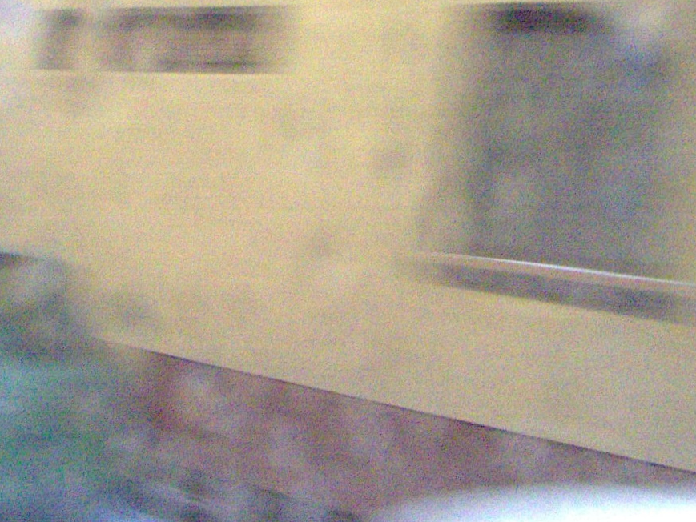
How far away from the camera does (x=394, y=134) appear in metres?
4.94

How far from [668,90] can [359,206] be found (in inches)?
71.5

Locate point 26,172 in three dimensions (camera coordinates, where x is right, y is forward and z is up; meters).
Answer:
(-2.50, 5.85, 0.66)

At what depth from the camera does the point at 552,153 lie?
4.90 meters

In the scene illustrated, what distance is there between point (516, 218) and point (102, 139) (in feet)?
9.74

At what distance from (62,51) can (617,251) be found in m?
4.23

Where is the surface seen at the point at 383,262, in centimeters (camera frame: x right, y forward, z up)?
(20, 494, -1)

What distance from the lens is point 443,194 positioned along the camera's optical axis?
16.0 ft

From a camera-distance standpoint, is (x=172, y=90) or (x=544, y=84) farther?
(x=172, y=90)

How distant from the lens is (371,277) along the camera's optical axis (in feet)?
16.2

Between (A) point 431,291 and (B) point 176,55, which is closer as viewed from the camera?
(A) point 431,291

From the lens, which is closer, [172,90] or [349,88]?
[349,88]

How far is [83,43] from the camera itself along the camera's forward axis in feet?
19.4

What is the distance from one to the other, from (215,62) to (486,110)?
6.08ft

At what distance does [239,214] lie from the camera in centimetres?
527

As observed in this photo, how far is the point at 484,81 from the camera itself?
16.3 feet

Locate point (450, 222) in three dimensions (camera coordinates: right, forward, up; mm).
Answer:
(592, 4881, 223)

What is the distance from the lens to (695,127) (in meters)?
4.61

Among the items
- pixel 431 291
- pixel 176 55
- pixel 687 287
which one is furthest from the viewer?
pixel 176 55

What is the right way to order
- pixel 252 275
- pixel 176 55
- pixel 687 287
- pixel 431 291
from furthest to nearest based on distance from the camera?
pixel 176 55
pixel 252 275
pixel 431 291
pixel 687 287

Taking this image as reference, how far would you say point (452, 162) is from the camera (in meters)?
4.85

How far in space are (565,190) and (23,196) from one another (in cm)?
387

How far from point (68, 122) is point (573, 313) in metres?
3.77
